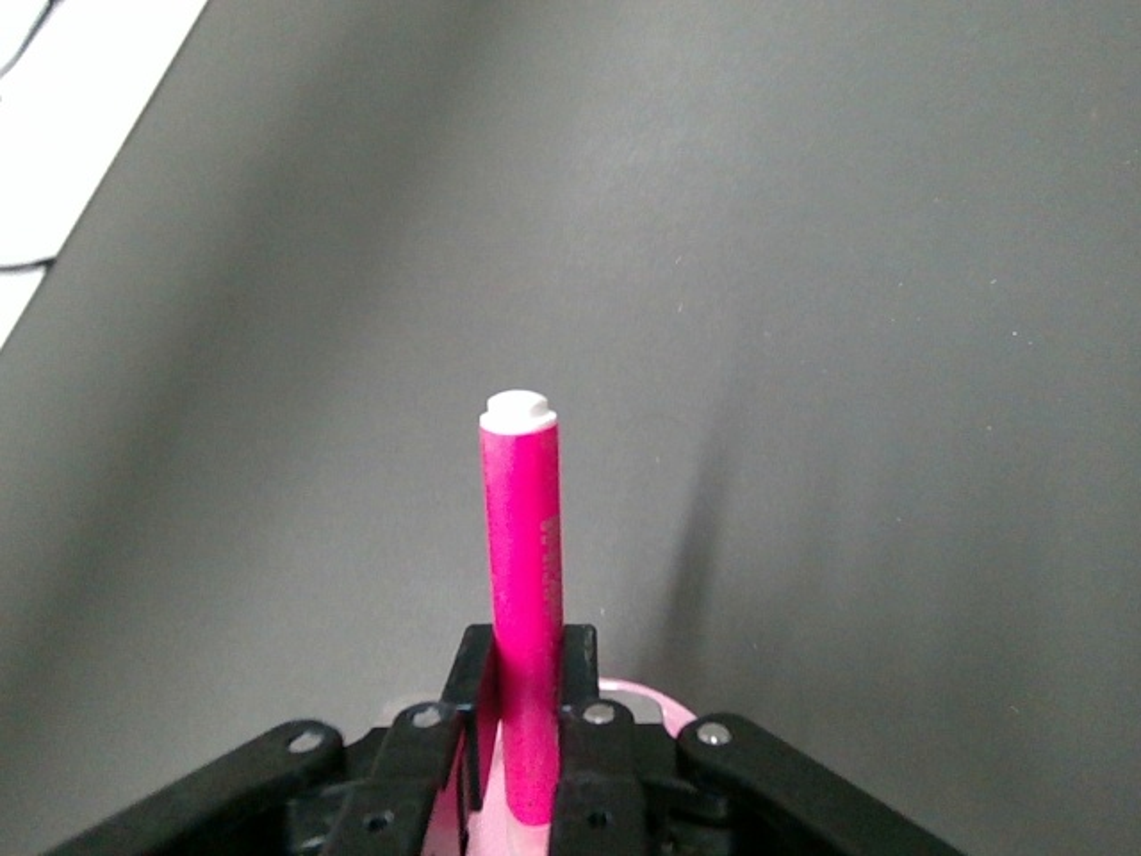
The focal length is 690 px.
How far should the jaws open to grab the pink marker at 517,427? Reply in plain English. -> Just about 1.4 cm.
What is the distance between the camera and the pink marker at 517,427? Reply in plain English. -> Close to 13.0 cm.
